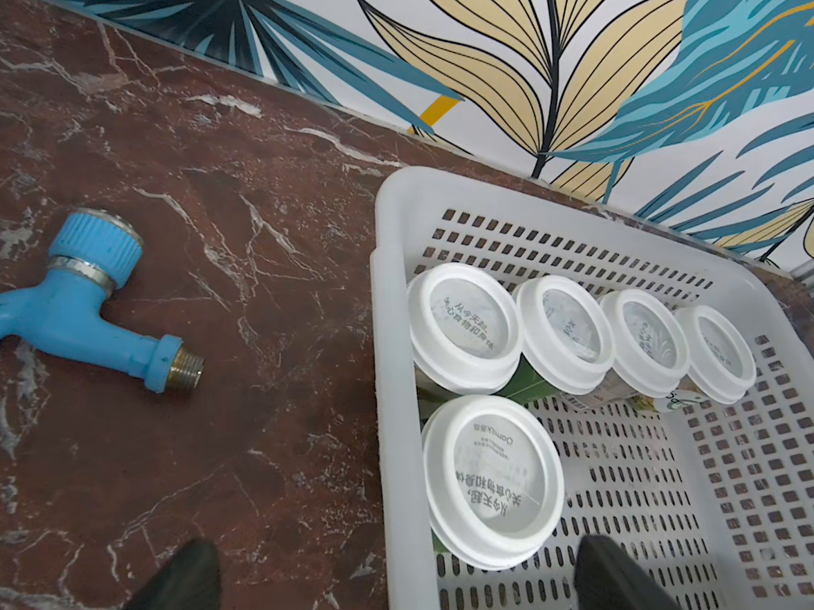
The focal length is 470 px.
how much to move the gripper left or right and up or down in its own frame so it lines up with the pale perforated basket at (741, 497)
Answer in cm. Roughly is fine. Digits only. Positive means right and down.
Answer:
(+26, +20)
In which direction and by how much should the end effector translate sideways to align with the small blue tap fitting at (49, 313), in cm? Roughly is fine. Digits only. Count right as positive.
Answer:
-16
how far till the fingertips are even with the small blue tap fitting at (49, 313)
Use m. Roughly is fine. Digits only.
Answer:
0.13
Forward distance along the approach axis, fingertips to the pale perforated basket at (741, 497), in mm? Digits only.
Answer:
185
